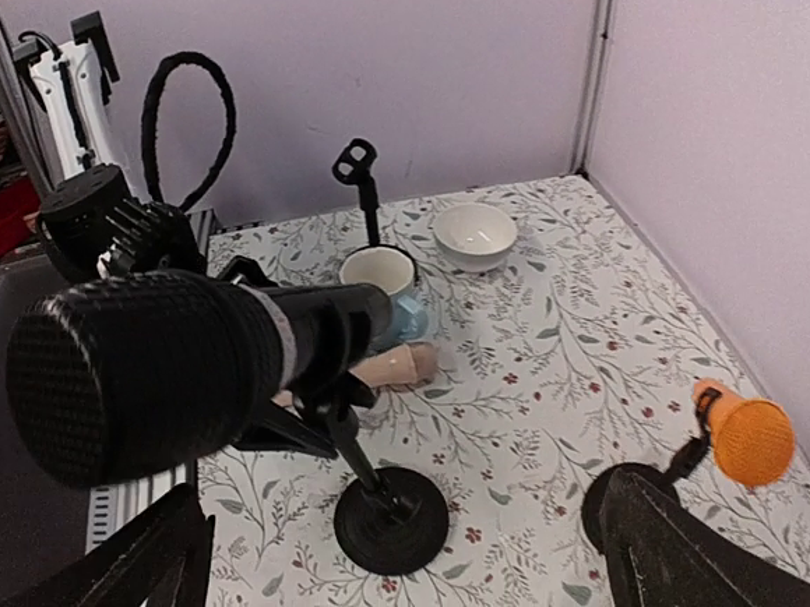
Q: Say whether the spot at pixel 740,437 is less than 0.4 m from the pincer tips.
A: Yes
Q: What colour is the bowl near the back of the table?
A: White
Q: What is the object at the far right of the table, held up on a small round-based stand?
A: An orange toy microphone
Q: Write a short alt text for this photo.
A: A robot workspace with microphones, stands, a bowl and a cup on a floral-patterned tabletop.
